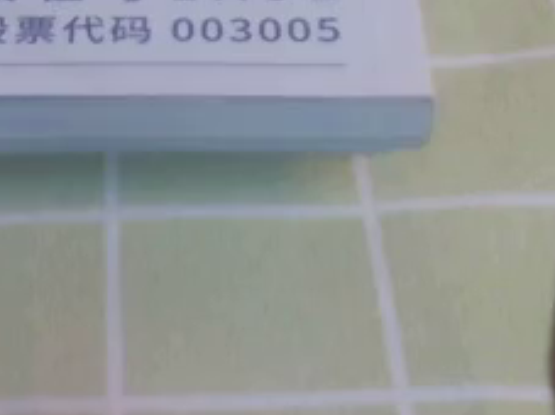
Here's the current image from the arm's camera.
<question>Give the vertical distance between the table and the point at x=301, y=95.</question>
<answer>About 27 mm.</answer>
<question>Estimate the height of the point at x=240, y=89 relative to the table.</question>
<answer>About 28 mm.</answer>
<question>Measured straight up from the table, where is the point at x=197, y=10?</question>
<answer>About 29 mm.</answer>
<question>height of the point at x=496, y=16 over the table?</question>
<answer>About 0 mm.</answer>
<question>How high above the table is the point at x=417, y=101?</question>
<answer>About 26 mm.</answer>
